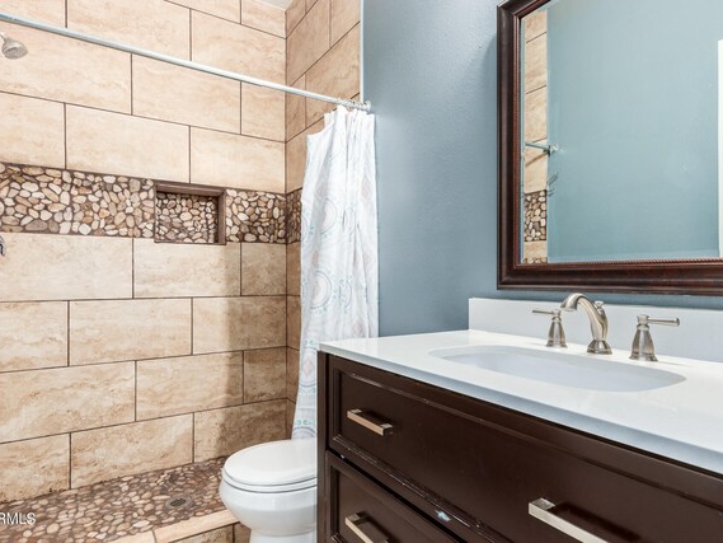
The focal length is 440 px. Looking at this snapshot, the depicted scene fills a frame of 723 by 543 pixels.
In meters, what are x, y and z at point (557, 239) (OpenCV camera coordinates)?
(0.55, -0.09, 1.25)

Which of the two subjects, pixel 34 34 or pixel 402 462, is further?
pixel 34 34

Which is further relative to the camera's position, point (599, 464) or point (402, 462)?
point (402, 462)

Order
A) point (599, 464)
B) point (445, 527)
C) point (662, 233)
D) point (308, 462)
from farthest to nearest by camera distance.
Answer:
point (308, 462)
point (662, 233)
point (445, 527)
point (599, 464)

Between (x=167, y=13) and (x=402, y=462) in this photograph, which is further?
(x=167, y=13)

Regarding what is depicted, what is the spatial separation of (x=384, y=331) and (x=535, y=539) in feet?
4.22

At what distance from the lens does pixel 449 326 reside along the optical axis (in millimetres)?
1572

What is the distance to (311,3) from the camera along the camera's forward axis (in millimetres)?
2473

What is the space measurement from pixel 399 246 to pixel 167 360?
148 cm

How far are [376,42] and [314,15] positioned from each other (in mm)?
712

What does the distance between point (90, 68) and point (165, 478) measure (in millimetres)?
2131

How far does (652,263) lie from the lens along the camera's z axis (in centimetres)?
102

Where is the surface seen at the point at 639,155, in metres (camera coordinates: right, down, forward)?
(0.67, -0.28, 1.08)

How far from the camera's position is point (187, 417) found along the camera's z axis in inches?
96.3

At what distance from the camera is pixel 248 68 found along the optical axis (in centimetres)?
267

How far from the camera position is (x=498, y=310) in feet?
4.43

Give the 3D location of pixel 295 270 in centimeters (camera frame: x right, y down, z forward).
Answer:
(-40, -1, 265)

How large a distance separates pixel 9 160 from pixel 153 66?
2.79 feet

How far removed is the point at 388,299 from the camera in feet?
6.16

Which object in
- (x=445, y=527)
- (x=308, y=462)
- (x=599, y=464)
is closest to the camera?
(x=599, y=464)

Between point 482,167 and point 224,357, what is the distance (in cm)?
184

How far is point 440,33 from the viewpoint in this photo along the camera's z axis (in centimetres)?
161

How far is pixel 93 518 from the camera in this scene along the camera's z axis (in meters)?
1.88
